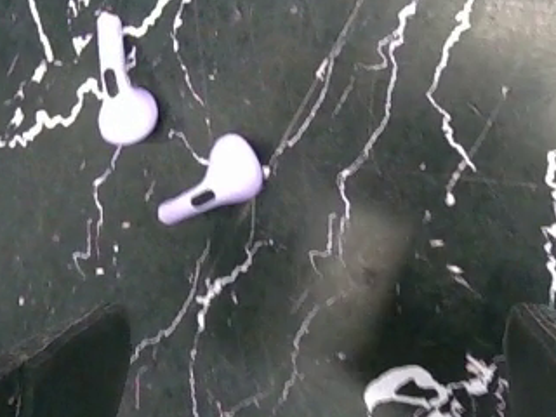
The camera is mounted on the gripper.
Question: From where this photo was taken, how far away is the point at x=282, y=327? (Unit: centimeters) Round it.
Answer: 19 centimeters

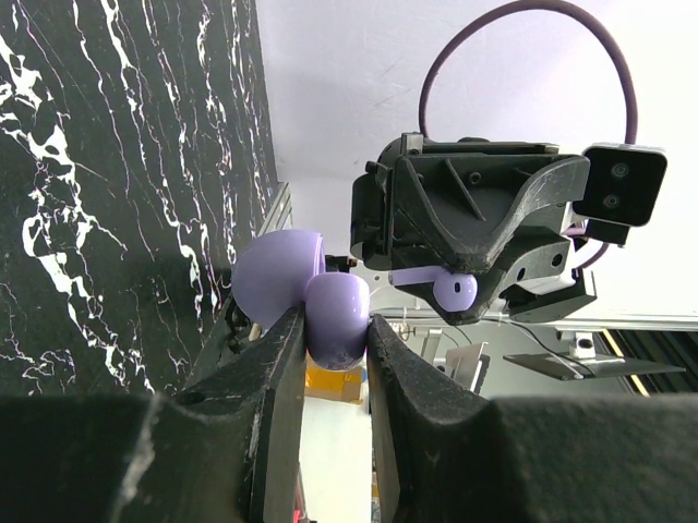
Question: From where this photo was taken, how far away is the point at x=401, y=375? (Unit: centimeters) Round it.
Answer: 9 centimeters

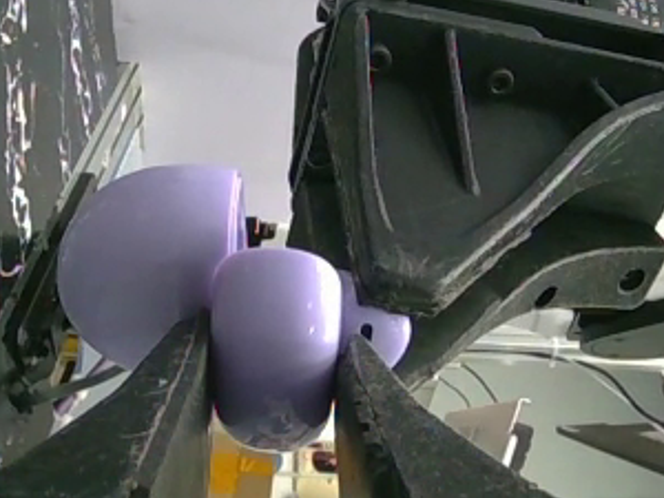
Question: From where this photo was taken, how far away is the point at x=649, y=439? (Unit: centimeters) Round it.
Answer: 92 centimeters

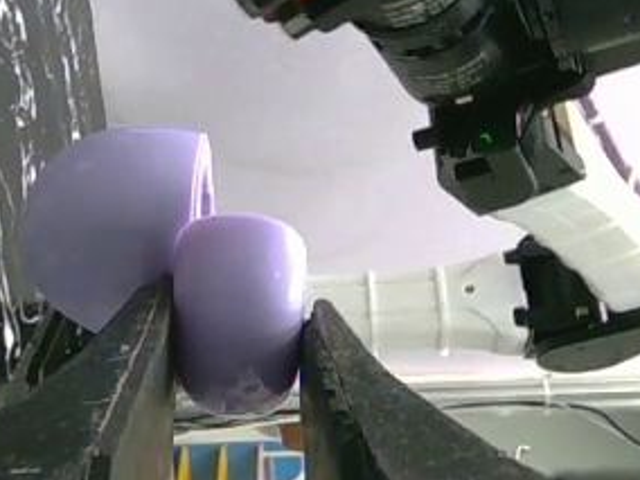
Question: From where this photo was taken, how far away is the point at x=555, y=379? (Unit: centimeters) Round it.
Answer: 100 centimeters

